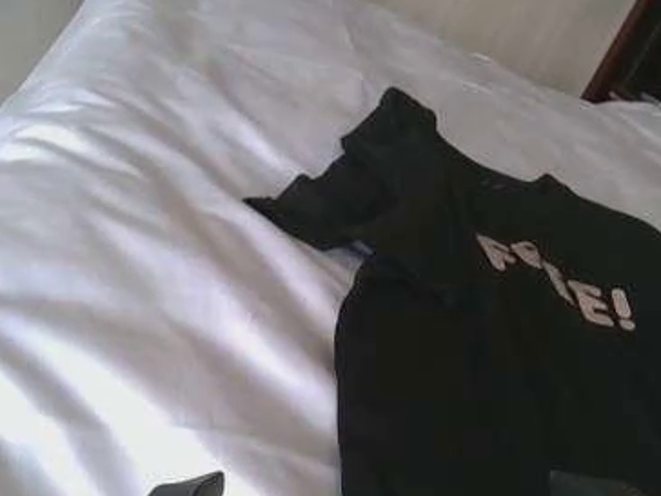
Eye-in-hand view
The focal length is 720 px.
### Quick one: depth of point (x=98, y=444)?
The camera is 27.3 cm from point (x=98, y=444).

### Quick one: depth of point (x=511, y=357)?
The camera is 43.3 cm from point (x=511, y=357).

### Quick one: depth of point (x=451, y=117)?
The camera is 95.4 cm from point (x=451, y=117).

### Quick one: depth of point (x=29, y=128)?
The camera is 51.3 cm from point (x=29, y=128).

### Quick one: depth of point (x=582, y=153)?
The camera is 109.4 cm from point (x=582, y=153).

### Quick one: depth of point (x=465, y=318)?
The camera is 44.2 cm from point (x=465, y=318).

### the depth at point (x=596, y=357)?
50.6 cm.

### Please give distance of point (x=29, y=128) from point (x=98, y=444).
roughly 31.1 cm

